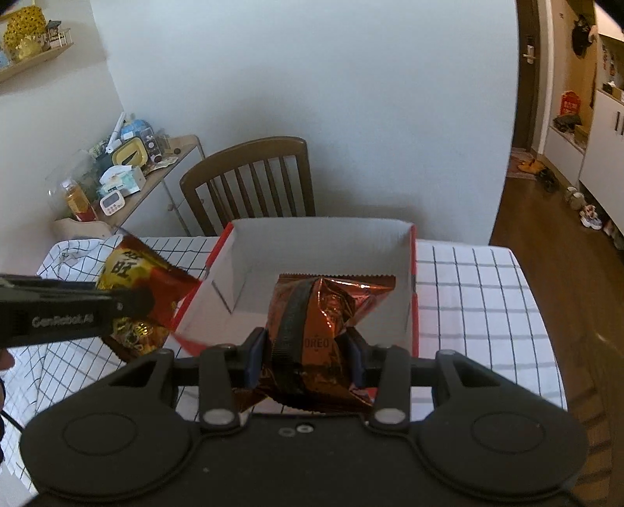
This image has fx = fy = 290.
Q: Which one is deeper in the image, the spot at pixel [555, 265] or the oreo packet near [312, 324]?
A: The spot at pixel [555, 265]
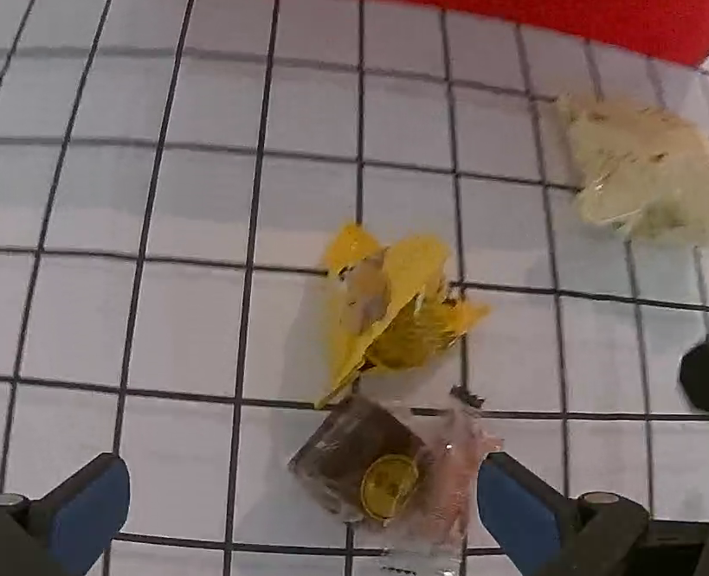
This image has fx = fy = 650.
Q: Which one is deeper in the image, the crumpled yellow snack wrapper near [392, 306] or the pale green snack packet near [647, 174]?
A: The pale green snack packet
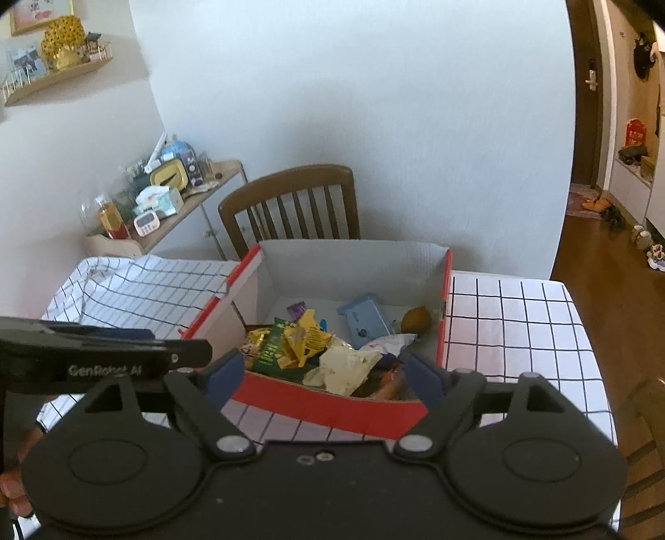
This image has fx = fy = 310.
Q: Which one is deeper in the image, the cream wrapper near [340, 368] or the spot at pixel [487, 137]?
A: The spot at pixel [487, 137]
